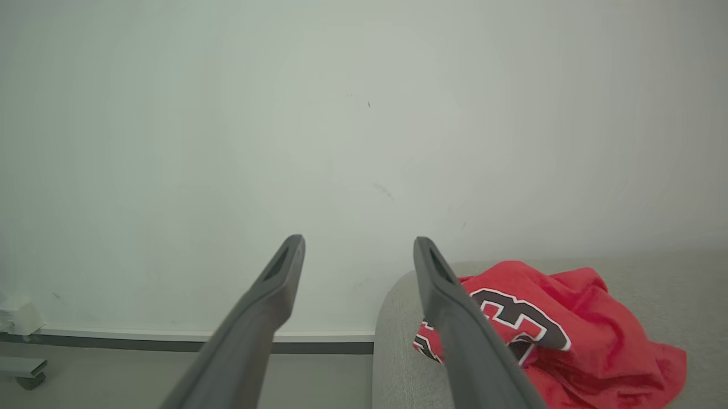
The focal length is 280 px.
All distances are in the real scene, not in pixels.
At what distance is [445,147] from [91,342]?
1.087m

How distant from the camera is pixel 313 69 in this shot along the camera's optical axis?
486 mm

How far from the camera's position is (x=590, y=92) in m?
0.462

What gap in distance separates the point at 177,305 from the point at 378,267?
529 millimetres

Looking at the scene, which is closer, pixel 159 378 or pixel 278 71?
pixel 278 71

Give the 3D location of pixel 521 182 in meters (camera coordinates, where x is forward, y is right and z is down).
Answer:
(0.534, 0.316, -0.086)

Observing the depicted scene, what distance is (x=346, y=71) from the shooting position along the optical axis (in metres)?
0.483

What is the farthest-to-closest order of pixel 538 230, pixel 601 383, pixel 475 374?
1. pixel 538 230
2. pixel 601 383
3. pixel 475 374

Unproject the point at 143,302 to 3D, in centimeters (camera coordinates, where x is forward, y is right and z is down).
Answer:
(71.0, -56.6, 19.9)

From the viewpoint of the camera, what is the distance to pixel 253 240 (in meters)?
0.621

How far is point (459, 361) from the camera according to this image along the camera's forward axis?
0.224 ft

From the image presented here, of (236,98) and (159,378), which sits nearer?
(236,98)

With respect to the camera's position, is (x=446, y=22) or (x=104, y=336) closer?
(x=446, y=22)

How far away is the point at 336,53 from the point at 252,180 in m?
0.291

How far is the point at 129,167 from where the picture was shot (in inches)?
22.68

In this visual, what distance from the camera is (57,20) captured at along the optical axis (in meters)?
0.475

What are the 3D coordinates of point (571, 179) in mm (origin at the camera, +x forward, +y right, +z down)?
(523, 412, -91)

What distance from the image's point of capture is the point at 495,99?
0.481 meters

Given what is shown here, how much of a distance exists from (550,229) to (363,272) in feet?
1.340

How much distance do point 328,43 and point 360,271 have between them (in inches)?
17.86

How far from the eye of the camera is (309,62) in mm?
482

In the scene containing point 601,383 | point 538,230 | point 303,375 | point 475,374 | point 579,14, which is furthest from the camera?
point 303,375

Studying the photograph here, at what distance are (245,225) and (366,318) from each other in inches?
14.22
